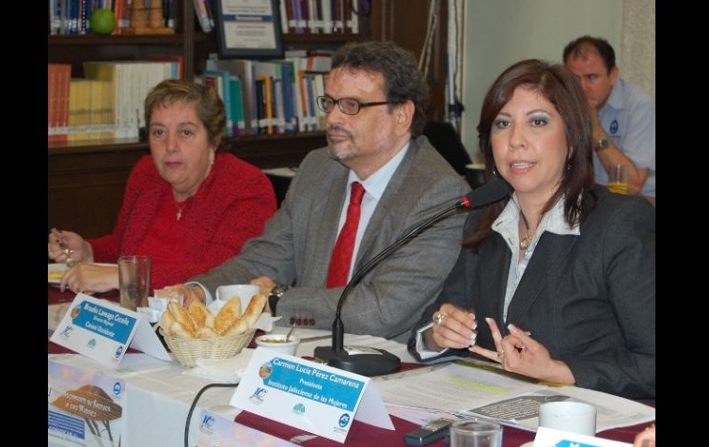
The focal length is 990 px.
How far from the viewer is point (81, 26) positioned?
175 inches

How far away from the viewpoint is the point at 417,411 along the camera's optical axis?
173cm

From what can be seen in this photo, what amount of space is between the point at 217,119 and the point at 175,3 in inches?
66.5

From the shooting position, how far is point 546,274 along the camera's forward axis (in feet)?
7.03

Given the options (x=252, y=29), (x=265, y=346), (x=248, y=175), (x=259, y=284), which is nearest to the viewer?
(x=265, y=346)

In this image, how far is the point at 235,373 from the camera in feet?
6.41

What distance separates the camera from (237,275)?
9.29 ft

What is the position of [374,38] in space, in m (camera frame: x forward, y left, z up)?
(5.39, -0.11, 1.00)

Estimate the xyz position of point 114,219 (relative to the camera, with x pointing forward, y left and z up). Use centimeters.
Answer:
(456, 110, 2)

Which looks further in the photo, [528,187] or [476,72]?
[476,72]

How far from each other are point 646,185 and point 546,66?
8.47 feet

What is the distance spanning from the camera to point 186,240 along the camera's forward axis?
10.4 ft

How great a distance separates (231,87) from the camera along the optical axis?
492 centimetres

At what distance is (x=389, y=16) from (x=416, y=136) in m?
2.71

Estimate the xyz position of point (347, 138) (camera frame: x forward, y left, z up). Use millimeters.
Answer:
(2731, 19, 233)

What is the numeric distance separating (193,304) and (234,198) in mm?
1089

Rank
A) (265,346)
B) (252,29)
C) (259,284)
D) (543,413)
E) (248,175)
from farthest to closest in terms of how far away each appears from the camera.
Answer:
(252,29) → (248,175) → (259,284) → (265,346) → (543,413)

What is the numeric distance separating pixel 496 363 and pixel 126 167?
2.80 m

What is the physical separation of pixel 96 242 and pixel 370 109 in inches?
46.0

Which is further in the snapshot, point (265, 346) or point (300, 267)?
point (300, 267)

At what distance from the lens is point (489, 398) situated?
1.80m

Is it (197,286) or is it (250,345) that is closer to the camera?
(250,345)

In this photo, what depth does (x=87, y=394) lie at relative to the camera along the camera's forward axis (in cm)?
203
